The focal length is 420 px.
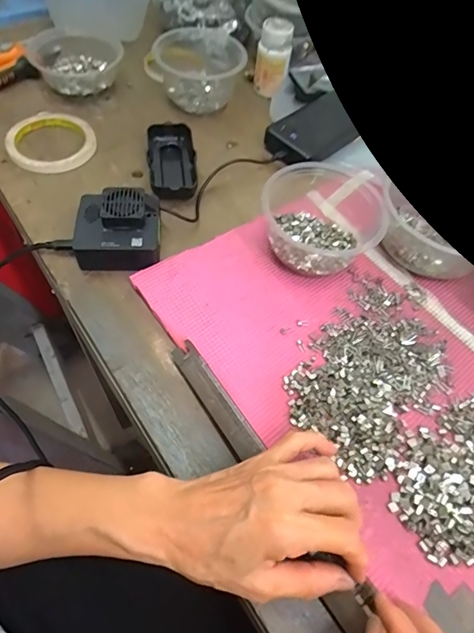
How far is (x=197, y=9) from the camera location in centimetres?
58.8

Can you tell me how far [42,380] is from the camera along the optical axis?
3.464 feet

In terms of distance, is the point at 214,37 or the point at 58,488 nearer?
the point at 58,488

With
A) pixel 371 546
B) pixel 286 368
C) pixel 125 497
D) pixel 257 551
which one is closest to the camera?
pixel 257 551

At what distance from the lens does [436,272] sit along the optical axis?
0.410 meters

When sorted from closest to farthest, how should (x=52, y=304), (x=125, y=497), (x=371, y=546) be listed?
(x=125, y=497) → (x=371, y=546) → (x=52, y=304)

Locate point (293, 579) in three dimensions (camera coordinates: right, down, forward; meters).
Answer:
(0.034, 0.158, 0.251)

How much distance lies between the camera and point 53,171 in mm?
469

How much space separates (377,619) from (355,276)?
11.12 inches

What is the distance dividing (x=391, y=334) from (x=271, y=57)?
39.7 cm

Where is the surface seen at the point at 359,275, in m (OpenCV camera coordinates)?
(0.124, -0.042, 0.424)

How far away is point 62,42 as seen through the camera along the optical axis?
1.777ft

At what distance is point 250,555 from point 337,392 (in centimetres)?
14.5

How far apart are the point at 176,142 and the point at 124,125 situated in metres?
0.091

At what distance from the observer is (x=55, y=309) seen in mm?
991

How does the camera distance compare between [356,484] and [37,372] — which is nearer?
[356,484]

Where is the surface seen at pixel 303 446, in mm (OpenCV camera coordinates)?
(47, 91, 294)

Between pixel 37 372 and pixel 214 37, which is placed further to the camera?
pixel 37 372

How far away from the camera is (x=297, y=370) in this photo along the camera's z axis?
35.9cm

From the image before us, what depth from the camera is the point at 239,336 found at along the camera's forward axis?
37.5cm

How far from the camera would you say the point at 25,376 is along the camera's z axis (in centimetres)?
105.4

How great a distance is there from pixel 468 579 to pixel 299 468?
0.476 feet

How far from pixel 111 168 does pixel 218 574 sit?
1.382 ft
